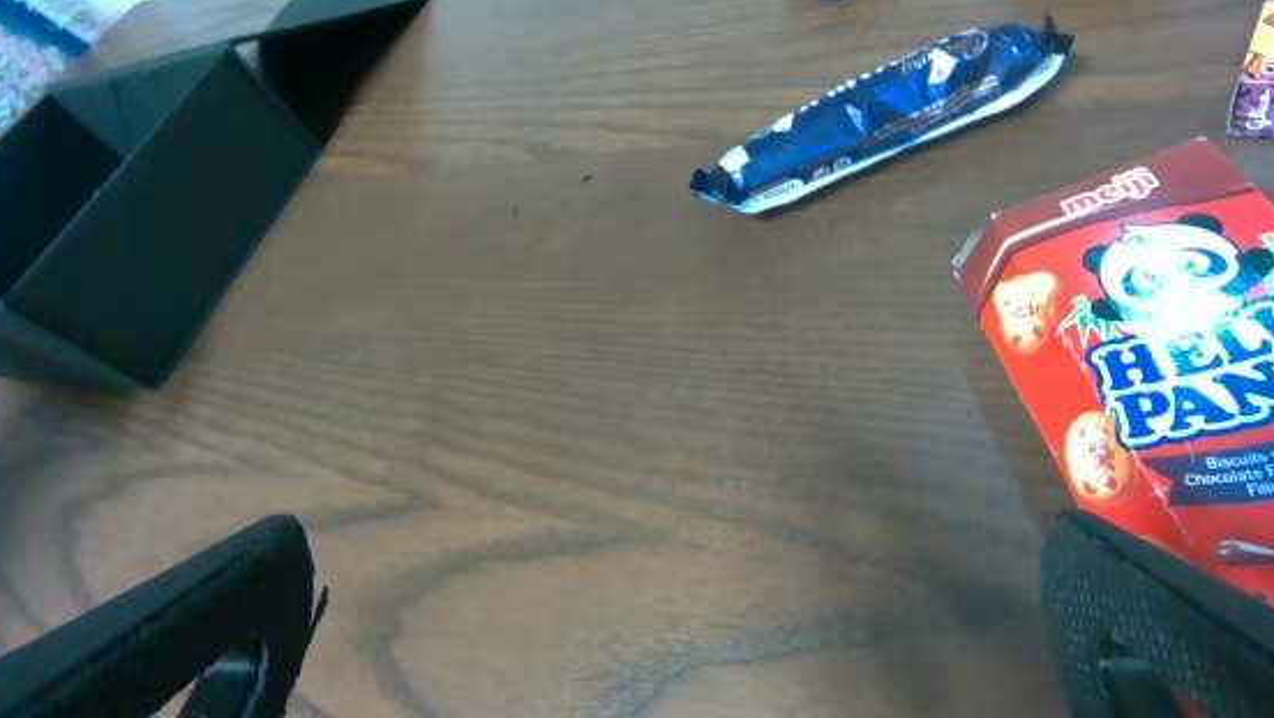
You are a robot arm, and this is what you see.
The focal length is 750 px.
> Would a ruler show the small blue packet at (972,75) as wider than 0.02 m? Reply YES or NO.
YES
> length the small blue packet at (972,75) please
My estimate is 0.147 m.
> Give the 3D distance separating the small blue packet at (972,75) and the Hello Panda box at (1208,363).
Roughly 0.145 m in a straight line.
> I need to know which is nearer the camera, the Hello Panda box at (1208,363) or the small blue packet at (972,75).
the Hello Panda box
